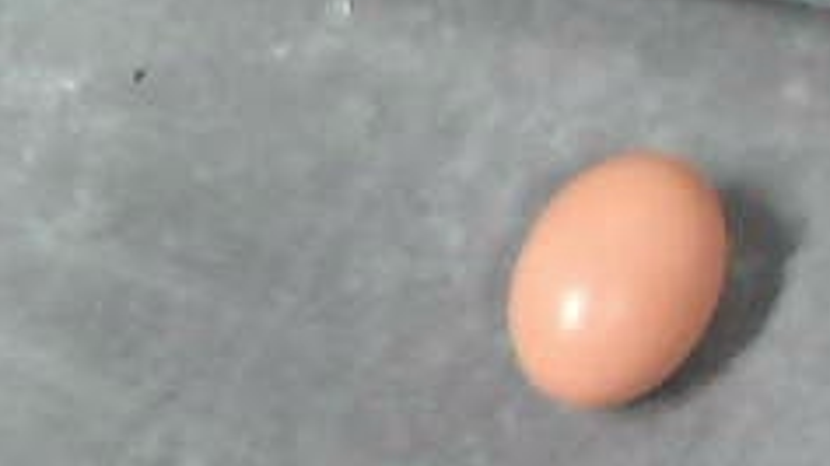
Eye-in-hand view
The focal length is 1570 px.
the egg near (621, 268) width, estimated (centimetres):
4
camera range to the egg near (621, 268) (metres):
0.32
